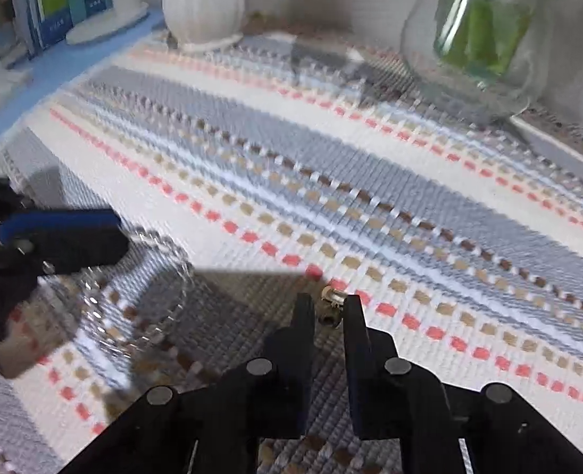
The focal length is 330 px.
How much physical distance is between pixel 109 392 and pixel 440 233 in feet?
0.62

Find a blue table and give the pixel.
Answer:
(65, 64)

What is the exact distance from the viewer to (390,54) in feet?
0.96

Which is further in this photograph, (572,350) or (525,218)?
(525,218)

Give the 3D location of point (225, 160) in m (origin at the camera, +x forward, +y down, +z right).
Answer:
(0.202, -0.048, -0.043)

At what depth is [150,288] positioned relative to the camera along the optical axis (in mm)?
152

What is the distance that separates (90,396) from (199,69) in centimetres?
28.2

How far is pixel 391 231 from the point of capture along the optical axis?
16.8 centimetres

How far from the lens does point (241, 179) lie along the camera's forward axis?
0.19m

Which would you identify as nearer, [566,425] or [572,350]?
[566,425]

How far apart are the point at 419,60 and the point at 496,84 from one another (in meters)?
0.07

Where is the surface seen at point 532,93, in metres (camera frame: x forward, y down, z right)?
(0.187, -0.112, 0.186)

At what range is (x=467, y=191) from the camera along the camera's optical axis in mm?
184

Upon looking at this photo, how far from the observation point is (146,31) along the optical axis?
1.214 feet

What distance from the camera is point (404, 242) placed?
16.4 cm

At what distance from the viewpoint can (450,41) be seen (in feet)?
0.63

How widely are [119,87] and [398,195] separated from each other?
0.924 ft

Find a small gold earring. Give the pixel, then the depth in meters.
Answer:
(331,305), 0.144 meters

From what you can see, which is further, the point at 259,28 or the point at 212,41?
the point at 259,28
